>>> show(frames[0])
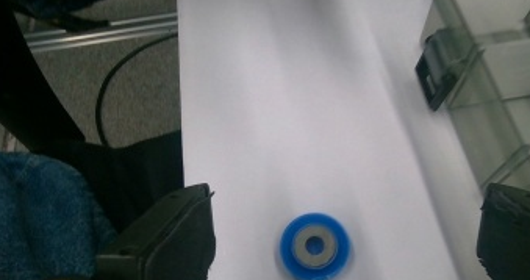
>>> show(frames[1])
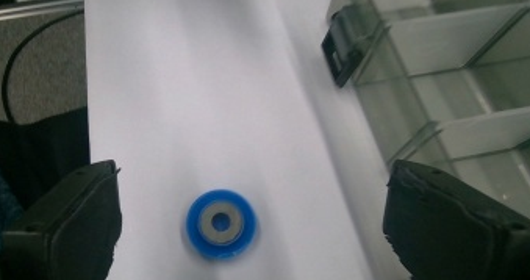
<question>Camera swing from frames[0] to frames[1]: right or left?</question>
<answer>Right.</answer>
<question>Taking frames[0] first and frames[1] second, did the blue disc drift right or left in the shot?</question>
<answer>Left.</answer>
